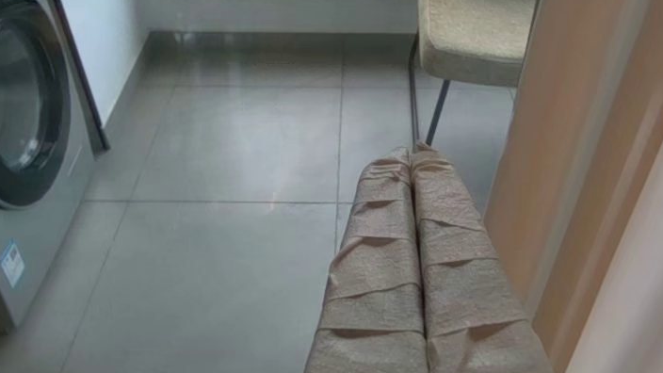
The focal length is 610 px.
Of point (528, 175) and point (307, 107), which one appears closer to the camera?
point (528, 175)

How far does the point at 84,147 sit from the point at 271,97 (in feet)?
1.76

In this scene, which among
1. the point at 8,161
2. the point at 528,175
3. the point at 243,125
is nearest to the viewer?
the point at 528,175

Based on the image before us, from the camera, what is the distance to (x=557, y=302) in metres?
0.55

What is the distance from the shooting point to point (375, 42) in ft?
6.39

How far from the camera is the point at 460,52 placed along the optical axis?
137.2 centimetres

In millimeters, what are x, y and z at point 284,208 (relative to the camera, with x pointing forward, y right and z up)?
(1545, -114, -57)

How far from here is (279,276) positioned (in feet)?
4.64

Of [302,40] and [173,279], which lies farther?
[302,40]

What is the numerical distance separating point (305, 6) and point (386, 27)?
0.844 feet

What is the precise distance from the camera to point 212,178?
1.62 metres

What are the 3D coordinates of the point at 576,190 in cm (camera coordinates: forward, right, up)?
(46.6, 19.0, -0.4)

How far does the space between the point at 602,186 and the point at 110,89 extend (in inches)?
58.97

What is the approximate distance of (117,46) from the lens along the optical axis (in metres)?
1.74

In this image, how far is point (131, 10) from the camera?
71.87 inches

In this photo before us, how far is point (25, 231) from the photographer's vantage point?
1.29m

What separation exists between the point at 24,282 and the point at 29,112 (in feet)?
1.15
